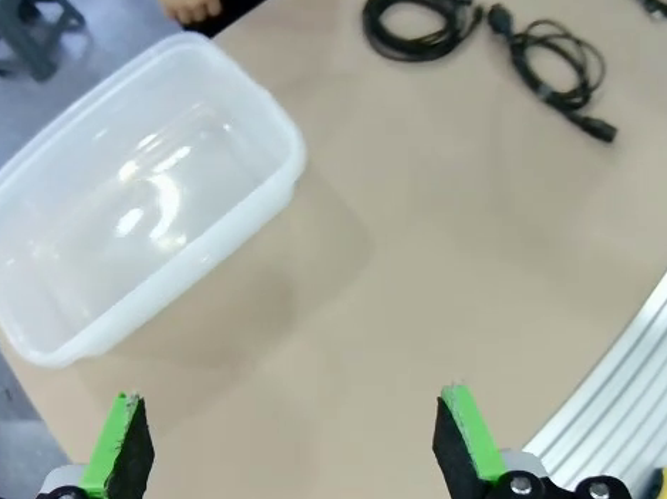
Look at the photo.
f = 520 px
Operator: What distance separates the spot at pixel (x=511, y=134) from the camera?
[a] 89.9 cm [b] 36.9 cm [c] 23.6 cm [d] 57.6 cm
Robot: d
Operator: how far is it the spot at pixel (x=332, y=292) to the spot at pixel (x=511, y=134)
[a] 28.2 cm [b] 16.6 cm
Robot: a
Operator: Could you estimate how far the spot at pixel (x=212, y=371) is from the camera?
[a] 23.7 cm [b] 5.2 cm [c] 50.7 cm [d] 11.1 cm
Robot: c
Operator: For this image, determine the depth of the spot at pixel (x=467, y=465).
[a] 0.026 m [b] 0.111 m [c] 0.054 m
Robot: b
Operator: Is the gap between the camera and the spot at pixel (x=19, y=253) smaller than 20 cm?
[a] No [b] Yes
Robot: a
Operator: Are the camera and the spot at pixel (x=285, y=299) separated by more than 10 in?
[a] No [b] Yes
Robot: b
